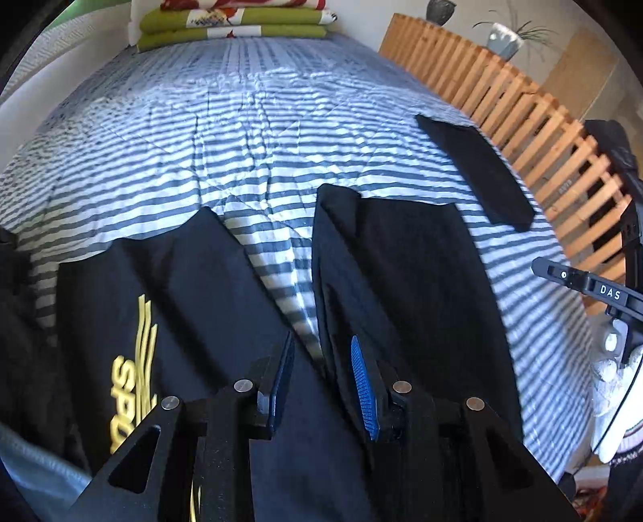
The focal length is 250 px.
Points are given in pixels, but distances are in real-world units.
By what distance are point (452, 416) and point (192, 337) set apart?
0.582ft

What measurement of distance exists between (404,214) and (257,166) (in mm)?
183

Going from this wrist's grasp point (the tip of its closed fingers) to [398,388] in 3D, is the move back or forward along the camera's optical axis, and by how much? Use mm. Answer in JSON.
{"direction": "back", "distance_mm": 59}

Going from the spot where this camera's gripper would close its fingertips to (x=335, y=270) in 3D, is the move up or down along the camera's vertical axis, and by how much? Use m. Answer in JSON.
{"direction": "up", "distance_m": 0.037}

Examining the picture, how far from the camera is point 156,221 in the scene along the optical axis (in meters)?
0.211

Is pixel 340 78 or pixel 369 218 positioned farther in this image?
pixel 340 78

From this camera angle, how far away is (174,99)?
1.056 feet

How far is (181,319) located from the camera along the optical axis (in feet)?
0.563

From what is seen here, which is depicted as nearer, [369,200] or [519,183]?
[369,200]

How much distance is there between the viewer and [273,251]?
0.734ft

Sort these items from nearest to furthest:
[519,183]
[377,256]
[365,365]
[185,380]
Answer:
[365,365] < [185,380] < [377,256] < [519,183]

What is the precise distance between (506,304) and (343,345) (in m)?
0.242

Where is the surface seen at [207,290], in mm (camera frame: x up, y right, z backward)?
(-14, -95, -189)

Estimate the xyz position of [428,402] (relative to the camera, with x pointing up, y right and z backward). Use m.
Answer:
(-0.040, 0.032, -0.063)

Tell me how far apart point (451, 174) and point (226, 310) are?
39.1 cm

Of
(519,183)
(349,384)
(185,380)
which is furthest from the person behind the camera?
(519,183)

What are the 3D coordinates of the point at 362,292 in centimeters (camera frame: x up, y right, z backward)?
(-1.7, 3.4, -21.2)

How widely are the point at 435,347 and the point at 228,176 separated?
0.286m

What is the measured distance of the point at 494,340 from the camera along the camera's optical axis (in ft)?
0.758

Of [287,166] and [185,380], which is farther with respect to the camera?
[287,166]

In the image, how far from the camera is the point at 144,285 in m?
0.171

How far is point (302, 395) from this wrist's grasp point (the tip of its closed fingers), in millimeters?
66

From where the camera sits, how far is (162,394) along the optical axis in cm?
13.8

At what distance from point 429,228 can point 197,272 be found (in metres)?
0.256

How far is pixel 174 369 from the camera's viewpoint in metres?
0.149

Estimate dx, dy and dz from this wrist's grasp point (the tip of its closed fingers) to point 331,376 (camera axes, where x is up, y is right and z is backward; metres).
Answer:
(-0.045, 0.007, -0.050)

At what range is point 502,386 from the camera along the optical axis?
0.207 meters
